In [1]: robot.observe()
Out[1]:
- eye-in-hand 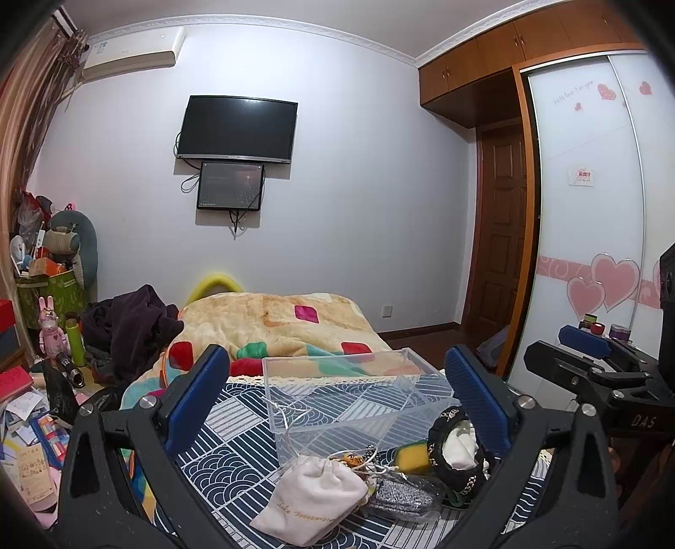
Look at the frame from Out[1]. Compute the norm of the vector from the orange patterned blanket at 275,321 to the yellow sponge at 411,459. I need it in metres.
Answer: about 0.7 m
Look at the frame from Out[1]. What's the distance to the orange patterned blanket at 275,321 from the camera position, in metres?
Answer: about 0.8 m
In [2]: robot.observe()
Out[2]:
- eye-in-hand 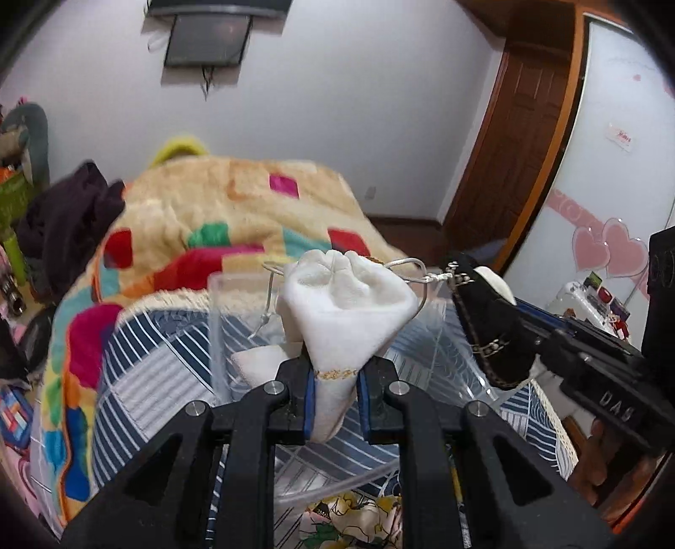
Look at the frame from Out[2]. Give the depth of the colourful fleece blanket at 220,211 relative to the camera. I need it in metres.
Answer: about 0.5 m
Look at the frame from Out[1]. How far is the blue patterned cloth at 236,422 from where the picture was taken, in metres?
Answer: about 0.3 m
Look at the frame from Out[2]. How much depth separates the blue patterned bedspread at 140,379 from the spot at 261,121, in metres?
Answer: about 1.0 m
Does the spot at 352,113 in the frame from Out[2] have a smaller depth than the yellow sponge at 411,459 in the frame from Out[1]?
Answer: no
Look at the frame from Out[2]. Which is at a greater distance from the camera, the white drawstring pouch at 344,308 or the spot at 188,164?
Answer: the spot at 188,164
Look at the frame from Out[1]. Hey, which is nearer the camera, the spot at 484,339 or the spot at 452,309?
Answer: the spot at 484,339
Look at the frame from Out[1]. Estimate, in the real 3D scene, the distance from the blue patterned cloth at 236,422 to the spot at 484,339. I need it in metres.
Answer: about 2.3 m
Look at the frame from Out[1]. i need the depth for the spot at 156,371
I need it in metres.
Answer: about 0.5 m
